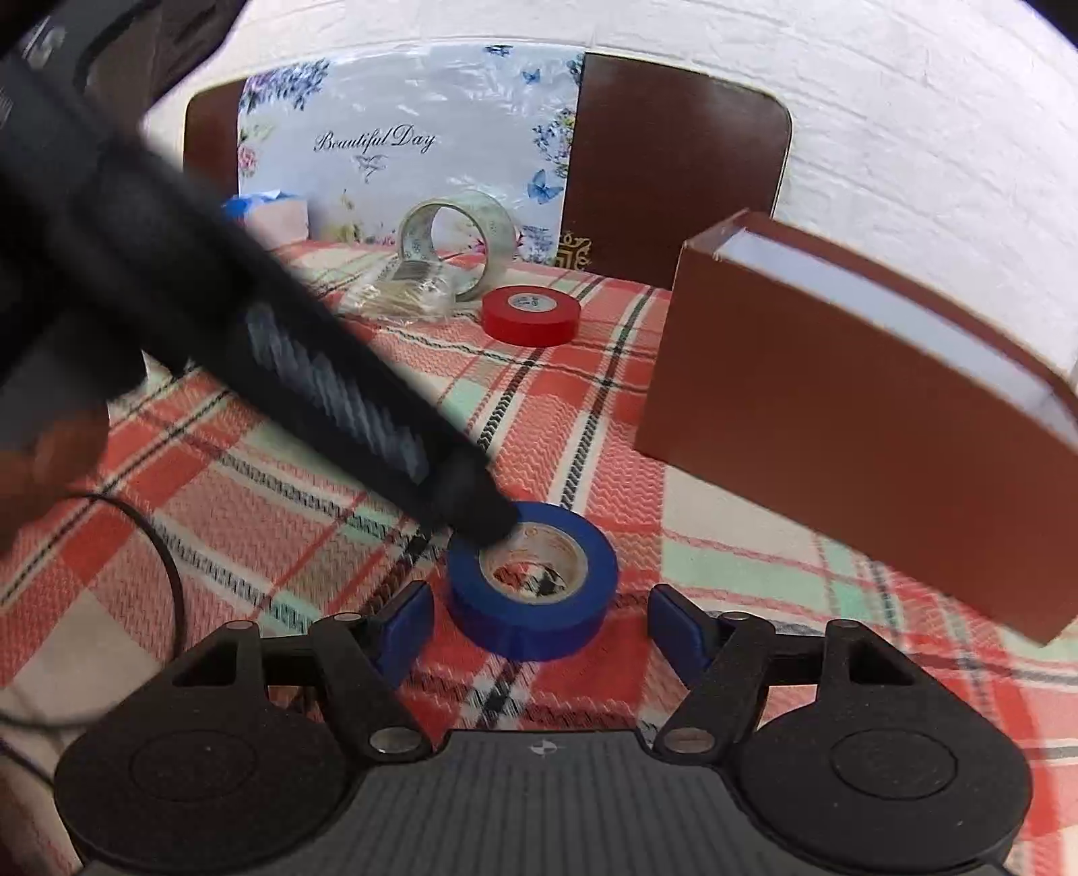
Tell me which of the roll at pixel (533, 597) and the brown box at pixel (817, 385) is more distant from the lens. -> The brown box.
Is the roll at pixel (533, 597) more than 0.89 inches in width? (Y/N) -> Y.
